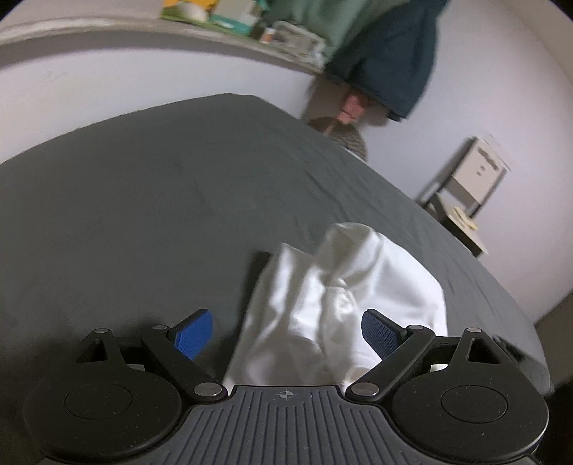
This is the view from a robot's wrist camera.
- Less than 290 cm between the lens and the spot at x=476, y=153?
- yep
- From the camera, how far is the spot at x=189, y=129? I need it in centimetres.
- 34.9 cm
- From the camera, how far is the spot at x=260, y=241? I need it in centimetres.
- 26.4 cm
